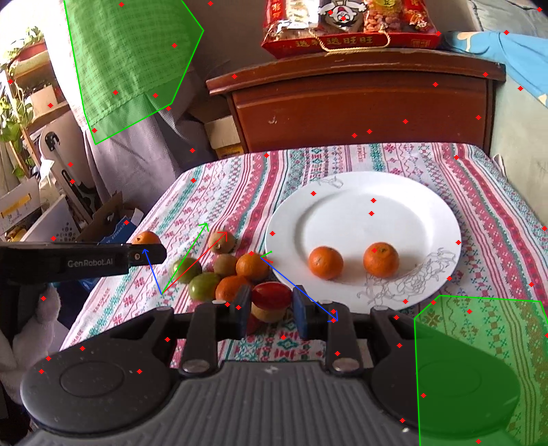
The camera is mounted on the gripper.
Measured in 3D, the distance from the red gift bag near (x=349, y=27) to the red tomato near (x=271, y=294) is 55.9 cm.
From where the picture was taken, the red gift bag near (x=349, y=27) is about 39.6 cm away.
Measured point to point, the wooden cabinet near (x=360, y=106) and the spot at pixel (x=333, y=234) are 22.5 cm apart.
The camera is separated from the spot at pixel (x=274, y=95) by 37.5 cm.
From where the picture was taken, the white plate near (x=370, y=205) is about 28.4 cm away.
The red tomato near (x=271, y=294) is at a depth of 14.1 cm.
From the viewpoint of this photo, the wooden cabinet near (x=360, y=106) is 34.7 cm away.
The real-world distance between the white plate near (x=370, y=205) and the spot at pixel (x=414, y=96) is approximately 20.3 cm.
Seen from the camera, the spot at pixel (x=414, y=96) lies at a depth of 30.5 cm.
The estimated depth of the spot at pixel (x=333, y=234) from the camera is 26.5 cm.
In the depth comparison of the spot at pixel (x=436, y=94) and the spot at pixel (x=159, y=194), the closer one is the spot at pixel (x=436, y=94).
